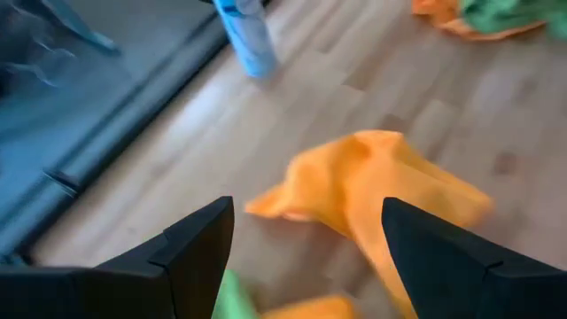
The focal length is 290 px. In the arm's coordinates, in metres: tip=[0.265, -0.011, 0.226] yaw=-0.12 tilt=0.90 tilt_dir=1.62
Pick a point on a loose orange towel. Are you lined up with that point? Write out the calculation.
Loose orange towel: at (381, 186)
Going straight down, the gripper lands at: (341, 289)
Offset right in the picture ≈ 0.052 m
Offset up in the picture ≈ 0.091 m
Picture right, in the arm's axes = (cos(yaw), sin(yaw)) = (cos(-0.12), sin(-0.12)) = (0.993, -0.120)
Picture up, in the arm's axes = (-sin(yaw), cos(yaw)) = (0.120, 0.993)
Move = offset right × picture right + offset up × picture up = 0.052 × (0.993, -0.120) + 0.091 × (0.120, 0.993) = (0.063, 0.084) m
Goal = tip + move = (0.265, -0.011) + (0.063, 0.084) = (0.328, 0.073) m
Distance to move = √(0.063² + 0.084²) = 0.105 m
Lined up (within 0.02 m)? 0.105 ≥ 0.02, so no
